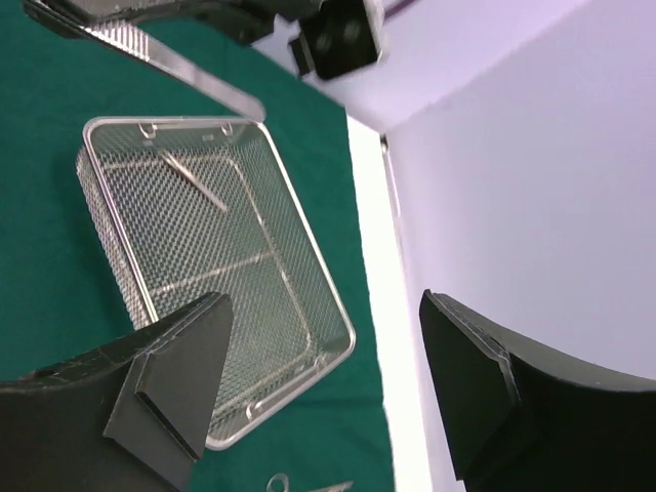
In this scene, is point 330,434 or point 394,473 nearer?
point 330,434

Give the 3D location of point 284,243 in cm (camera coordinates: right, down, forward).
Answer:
(-6.1, -0.2, 59.7)

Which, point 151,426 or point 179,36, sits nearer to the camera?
point 151,426

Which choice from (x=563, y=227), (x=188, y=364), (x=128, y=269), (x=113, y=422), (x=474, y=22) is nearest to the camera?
(x=113, y=422)

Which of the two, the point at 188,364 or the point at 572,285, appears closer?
the point at 188,364

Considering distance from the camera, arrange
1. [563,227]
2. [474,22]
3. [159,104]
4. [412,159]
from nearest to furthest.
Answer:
[159,104] < [563,227] < [474,22] < [412,159]

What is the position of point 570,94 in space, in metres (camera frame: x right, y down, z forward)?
(0.417, -0.256, 0.681)

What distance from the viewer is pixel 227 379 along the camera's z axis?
1.545 feet

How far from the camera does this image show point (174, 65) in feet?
0.45

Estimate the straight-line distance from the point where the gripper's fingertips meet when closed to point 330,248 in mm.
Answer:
537

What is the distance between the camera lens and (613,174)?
1.989 feet

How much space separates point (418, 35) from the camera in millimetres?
733

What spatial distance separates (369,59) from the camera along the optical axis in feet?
0.74

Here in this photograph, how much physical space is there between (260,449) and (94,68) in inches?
19.90

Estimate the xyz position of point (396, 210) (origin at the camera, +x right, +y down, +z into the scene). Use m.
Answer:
(0.156, -0.075, 0.897)

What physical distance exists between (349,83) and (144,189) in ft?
1.70

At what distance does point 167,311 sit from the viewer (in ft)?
1.48

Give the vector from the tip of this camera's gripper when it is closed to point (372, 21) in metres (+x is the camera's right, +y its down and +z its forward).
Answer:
(0.028, -0.140, 0.067)

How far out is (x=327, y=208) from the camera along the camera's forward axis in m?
0.72

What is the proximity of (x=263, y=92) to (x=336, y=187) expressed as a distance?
21.2 centimetres

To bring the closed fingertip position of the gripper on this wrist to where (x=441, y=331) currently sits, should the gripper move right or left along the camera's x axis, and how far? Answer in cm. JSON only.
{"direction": "right", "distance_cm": 3.8}

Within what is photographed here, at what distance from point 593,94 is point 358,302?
0.52 m

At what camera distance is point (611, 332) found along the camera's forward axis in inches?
22.34

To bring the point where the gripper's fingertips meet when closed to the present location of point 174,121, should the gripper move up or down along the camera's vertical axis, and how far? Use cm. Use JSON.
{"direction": "up", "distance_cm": 16.1}

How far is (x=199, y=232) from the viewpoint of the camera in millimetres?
514

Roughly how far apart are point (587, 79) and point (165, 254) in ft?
2.34

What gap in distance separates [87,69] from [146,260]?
0.820 feet
